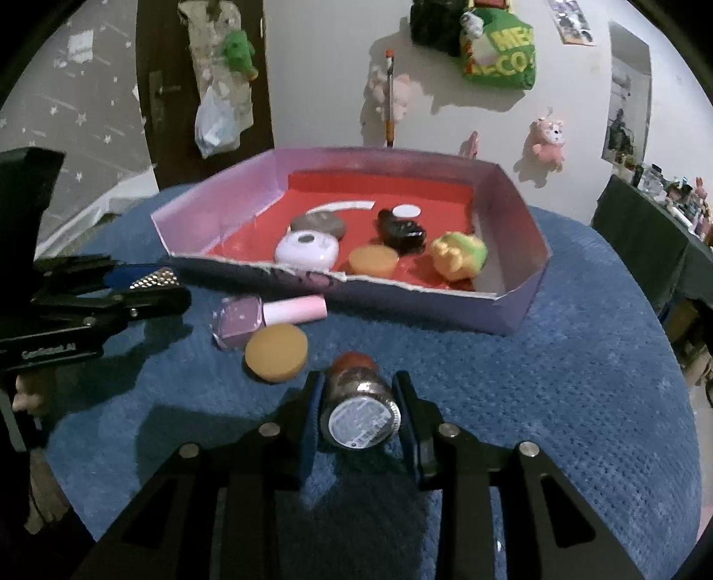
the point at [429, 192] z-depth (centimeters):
31.1
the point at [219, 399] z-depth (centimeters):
14.3
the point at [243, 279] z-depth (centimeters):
19.9
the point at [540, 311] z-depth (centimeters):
18.5
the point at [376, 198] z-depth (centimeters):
33.1
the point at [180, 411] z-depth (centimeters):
13.5
